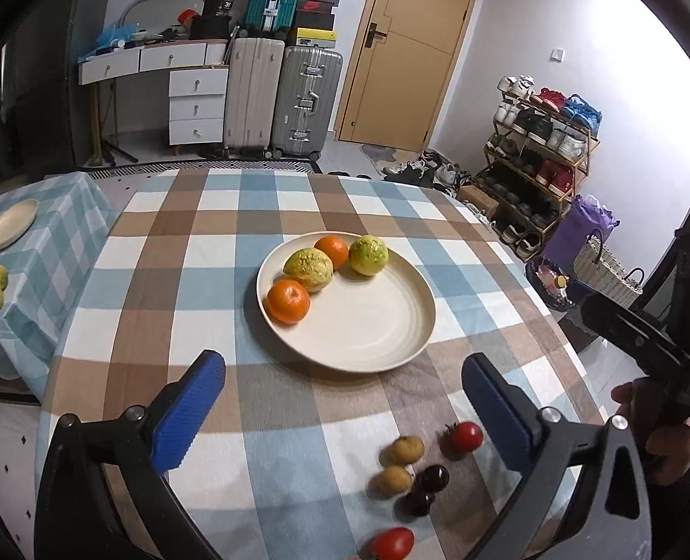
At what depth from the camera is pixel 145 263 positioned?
0.289 metres

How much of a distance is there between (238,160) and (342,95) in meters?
1.049

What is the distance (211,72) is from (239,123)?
14.80 inches

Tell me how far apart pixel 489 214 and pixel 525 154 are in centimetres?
48.1

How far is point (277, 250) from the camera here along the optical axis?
0.320 metres

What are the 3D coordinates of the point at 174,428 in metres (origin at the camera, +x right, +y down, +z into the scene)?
(-0.051, 0.045, 0.065)

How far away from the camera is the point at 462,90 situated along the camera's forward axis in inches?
78.63

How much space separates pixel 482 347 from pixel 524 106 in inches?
68.37

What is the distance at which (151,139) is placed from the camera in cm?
155.6

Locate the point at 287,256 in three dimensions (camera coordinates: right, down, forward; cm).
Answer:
(-6.8, -2.8, 33.2)

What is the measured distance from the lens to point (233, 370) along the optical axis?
0.233m

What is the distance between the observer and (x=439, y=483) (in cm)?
17.7

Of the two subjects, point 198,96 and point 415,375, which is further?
point 198,96

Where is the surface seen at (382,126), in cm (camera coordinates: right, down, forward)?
(33.1, -135.4, 224.2)

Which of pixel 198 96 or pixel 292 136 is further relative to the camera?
pixel 292 136

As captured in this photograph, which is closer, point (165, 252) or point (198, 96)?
point (165, 252)

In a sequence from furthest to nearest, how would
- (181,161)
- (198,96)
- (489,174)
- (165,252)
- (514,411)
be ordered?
1. (489,174)
2. (181,161)
3. (198,96)
4. (165,252)
5. (514,411)

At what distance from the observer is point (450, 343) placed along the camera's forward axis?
1.031 ft

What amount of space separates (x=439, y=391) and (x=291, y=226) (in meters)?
0.295

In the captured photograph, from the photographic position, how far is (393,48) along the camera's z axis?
169.8 cm

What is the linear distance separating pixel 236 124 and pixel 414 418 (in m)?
1.736

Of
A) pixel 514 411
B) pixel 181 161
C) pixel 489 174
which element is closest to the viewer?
pixel 514 411

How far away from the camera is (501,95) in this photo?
162.0 cm
